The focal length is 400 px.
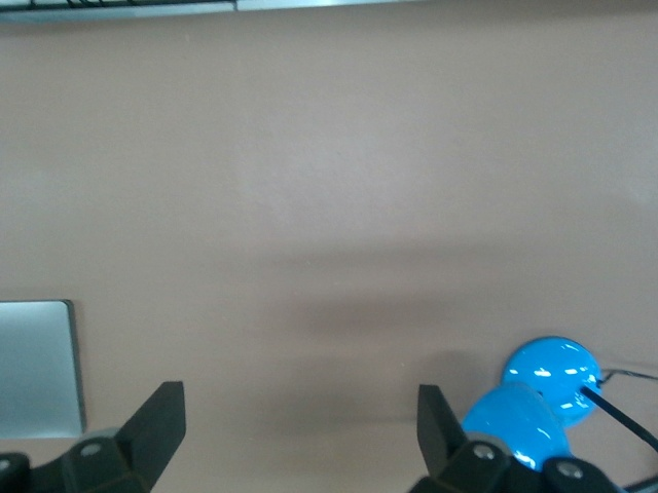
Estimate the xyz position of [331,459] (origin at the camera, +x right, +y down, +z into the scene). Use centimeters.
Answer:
(0.0, 32.0, 59.7)

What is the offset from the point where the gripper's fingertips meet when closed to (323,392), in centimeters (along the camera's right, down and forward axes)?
(-0.1, 15.4, 42.2)

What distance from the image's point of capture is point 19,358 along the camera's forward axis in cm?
58.6

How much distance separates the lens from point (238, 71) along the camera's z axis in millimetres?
540

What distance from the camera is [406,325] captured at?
1.875 ft

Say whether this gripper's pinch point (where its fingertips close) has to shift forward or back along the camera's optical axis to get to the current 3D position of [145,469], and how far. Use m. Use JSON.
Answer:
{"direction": "back", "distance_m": 0.045}

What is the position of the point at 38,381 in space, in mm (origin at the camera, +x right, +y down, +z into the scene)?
(-438, 200, 588)

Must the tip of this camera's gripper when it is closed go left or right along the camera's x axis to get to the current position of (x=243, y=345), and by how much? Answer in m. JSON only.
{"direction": "left", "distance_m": 0.119}

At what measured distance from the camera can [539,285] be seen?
0.560 m

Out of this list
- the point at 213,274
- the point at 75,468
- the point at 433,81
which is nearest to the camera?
the point at 75,468

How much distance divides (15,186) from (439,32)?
632mm

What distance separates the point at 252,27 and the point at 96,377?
1.823 feet

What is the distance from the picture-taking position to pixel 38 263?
22.77 inches

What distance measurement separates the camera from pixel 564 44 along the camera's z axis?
0.523m

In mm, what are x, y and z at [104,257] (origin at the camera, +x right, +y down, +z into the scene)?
(-330, 13, 574)

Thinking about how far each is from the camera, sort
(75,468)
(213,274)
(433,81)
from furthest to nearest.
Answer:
(213,274) → (433,81) → (75,468)

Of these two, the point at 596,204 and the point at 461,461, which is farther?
the point at 596,204

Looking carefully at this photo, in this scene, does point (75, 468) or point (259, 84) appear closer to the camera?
point (75, 468)

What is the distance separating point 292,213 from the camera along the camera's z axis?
1.833 feet

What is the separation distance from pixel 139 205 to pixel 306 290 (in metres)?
0.267

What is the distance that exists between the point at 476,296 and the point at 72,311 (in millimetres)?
590

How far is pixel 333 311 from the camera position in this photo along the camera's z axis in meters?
0.572

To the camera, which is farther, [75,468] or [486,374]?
[486,374]

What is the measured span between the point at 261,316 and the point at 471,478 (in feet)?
1.649

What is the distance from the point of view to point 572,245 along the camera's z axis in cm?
55.2

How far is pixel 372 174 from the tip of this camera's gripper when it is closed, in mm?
424

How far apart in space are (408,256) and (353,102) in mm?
225
